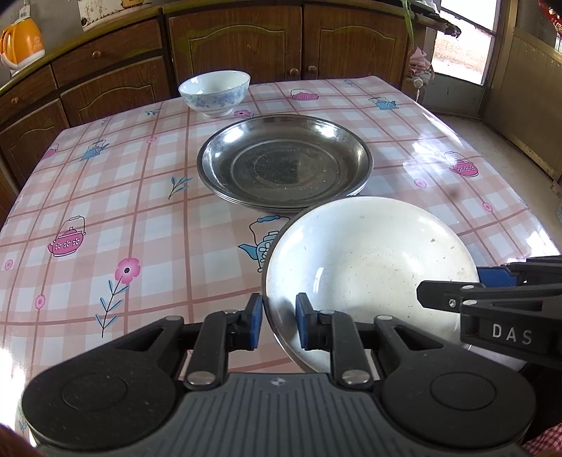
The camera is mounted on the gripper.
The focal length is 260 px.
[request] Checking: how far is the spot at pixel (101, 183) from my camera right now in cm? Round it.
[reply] Its depth is about 33 centimetres.
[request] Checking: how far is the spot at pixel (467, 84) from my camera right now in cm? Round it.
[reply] Its depth is about 138 centimetres.
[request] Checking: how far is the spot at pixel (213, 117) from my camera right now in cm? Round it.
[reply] Its depth is about 43 centimetres.
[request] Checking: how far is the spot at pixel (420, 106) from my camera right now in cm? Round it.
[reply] Its depth is about 48 centimetres.
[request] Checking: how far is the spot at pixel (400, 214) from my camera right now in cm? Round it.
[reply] Its depth is about 19 centimetres.
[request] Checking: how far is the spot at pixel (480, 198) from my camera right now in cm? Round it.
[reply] Its depth is about 30 centimetres.
